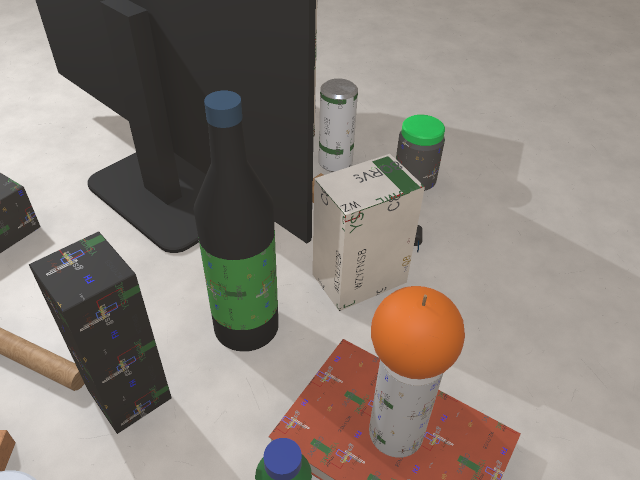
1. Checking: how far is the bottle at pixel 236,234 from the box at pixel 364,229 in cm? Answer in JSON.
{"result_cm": 15.5}
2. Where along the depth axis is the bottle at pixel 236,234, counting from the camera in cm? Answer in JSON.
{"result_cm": 54.2}
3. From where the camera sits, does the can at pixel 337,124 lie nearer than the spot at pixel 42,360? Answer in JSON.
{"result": false}
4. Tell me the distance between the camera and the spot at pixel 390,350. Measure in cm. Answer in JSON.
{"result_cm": 43.7}
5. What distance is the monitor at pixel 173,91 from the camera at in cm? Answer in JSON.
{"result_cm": 71.0}
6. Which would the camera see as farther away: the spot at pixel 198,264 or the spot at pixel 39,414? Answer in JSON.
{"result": "spot at pixel 198,264"}
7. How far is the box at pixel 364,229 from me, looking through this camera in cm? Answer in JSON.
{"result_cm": 63.5}
